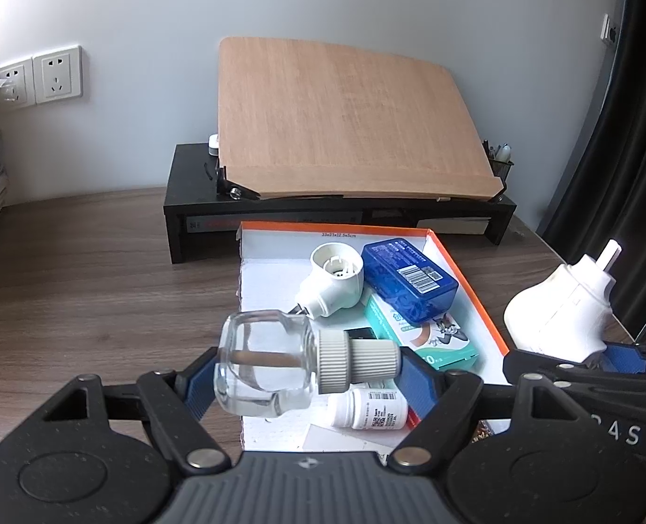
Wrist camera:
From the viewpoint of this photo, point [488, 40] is 52 centimeters away.
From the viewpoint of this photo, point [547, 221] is 87 centimeters away.
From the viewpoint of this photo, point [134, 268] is 36 centimeters away.
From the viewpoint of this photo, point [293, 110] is 41 centimeters away.
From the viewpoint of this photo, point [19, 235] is 37 centimeters away.
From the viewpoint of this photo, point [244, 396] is 12 centimeters away.
